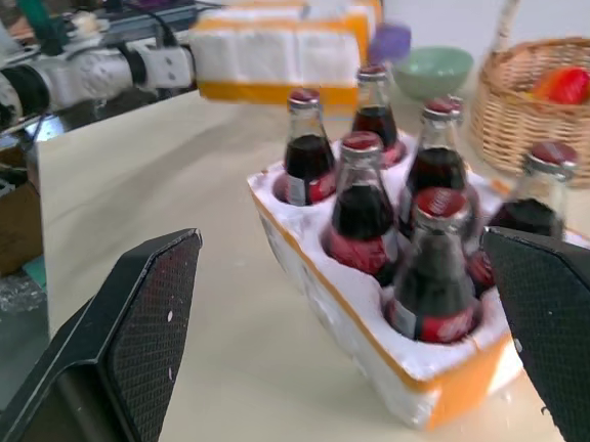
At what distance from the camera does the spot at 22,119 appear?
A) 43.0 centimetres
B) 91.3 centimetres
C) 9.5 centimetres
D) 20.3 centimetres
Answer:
A
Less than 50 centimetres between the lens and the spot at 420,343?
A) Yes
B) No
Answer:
A
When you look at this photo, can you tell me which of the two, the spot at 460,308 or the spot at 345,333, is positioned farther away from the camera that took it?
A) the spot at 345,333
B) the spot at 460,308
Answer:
A
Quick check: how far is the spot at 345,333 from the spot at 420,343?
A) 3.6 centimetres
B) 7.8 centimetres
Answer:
B
